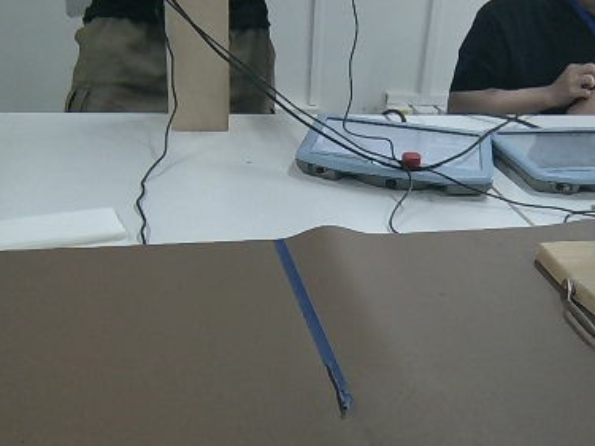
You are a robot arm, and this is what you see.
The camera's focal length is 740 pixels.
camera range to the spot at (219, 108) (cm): 125
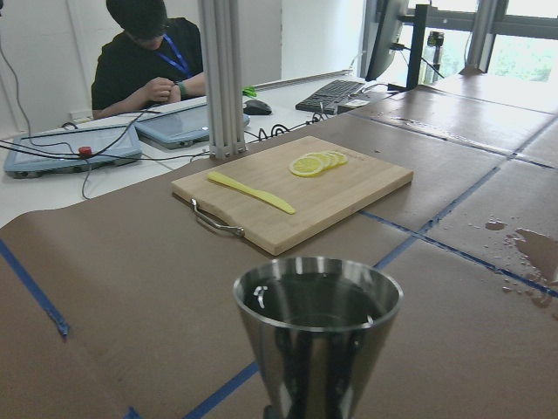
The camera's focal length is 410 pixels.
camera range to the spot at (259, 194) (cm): 59
